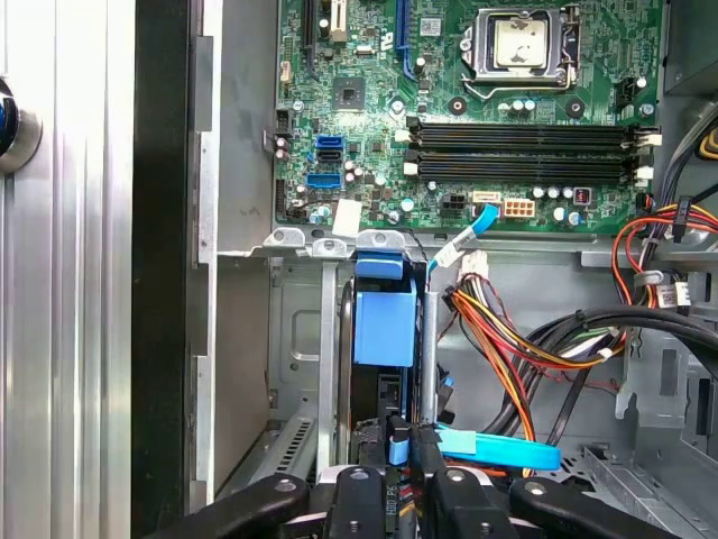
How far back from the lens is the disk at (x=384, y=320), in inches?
6.3
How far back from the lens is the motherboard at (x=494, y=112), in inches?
11.5
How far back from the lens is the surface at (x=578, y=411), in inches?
12.2
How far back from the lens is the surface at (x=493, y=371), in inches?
12.3
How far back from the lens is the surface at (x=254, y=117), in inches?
10.5
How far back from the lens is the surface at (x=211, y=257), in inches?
6.1
